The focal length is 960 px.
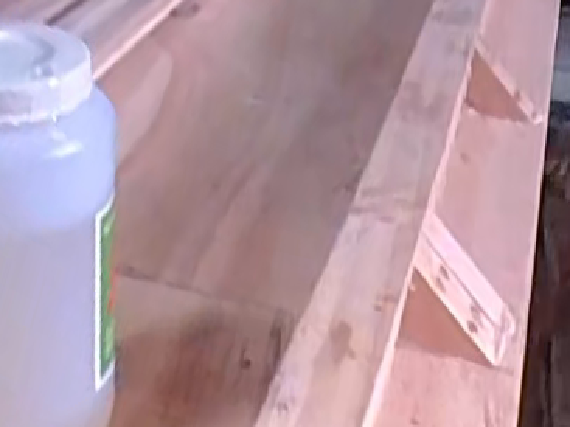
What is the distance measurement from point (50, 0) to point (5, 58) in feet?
2.321

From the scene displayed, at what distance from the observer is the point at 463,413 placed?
0.529 metres

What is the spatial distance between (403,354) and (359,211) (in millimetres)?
86

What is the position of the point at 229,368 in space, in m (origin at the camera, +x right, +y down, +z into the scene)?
(-0.032, 0.088, 0.542)

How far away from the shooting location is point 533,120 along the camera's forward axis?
0.820 meters

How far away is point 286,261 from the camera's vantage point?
25.22 inches

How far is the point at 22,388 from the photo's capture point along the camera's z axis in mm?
444

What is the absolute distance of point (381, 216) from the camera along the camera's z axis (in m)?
0.558

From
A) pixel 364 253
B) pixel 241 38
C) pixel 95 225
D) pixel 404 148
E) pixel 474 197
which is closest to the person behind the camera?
pixel 95 225

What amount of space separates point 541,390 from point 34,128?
120.7 cm

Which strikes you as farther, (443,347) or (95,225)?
(443,347)

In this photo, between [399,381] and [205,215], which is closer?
[399,381]

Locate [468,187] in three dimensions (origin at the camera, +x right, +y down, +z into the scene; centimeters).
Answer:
(14.0, -2.0, 73.6)

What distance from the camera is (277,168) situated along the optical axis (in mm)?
729

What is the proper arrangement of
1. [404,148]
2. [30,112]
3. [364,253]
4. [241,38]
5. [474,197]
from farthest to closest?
[241,38] > [474,197] > [404,148] > [364,253] > [30,112]

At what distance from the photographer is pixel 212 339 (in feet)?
1.816

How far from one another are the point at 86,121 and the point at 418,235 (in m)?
0.235

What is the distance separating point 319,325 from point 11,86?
19.4cm

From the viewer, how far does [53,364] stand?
44.0cm

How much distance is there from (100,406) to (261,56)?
1.672 feet

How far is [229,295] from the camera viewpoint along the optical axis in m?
0.597

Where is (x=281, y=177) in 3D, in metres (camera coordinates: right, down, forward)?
(-0.002, -0.027, 0.721)

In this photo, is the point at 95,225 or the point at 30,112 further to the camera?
the point at 95,225
